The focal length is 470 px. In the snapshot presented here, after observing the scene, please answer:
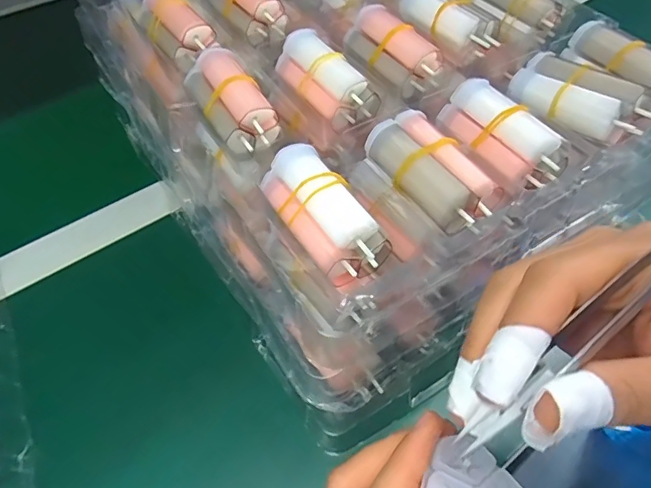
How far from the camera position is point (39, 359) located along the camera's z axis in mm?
310

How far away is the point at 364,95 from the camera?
0.899 ft

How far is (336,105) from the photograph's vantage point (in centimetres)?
26.3

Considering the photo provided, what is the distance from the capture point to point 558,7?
0.31 m

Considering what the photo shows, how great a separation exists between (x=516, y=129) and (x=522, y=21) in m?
0.13

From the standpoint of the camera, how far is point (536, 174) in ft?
0.77

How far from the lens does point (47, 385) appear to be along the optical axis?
11.85 inches

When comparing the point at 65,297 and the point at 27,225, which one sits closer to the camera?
the point at 65,297

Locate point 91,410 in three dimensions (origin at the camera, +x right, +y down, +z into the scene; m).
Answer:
(-0.149, 0.106, 0.297)

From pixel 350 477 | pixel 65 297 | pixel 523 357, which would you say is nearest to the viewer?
pixel 523 357

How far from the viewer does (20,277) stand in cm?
34.2

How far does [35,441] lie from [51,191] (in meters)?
0.31

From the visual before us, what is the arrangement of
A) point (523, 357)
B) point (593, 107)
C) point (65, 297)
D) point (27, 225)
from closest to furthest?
point (523, 357) → point (593, 107) → point (65, 297) → point (27, 225)

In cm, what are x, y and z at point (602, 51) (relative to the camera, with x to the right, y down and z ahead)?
(16.3, -11.3, 27.5)

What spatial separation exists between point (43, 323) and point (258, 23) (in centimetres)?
25.4

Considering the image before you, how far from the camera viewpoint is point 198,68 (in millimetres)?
271

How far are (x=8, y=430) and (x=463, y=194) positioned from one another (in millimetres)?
291

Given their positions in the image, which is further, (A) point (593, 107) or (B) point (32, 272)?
(B) point (32, 272)

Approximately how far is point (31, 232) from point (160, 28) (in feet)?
0.98

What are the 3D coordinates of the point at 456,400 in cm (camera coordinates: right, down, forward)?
(4.4, 5.3, 15.7)

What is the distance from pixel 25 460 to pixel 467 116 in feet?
1.03

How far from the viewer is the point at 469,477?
0.16 meters

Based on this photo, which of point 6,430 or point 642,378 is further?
point 6,430
